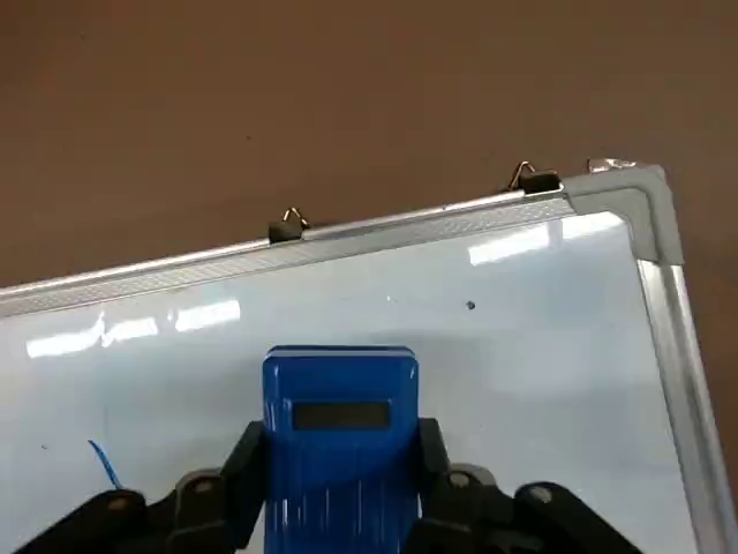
Distance of the surface at (287, 130) from the lens?
1) 0.23 m 2) 0.12 m
Answer: 1)
Determine whether the surface at (186, 174) is located at a distance greater than 0.5 m from the camera.
1) Yes 2) No
Answer: 2)
Report the depth value at the surface at (127, 449).
1) 0.41 m 2) 0.22 m
Answer: 2)
What's the distance from my viewpoint to the surface at (444, 530)?
1) 0.08 m 2) 0.15 m
Answer: 1)
In this picture, how far from the camera is the surface at (582, 364)?
1) 0.13 m 2) 0.08 m 3) 0.20 m 4) 0.05 m
Answer: 3)
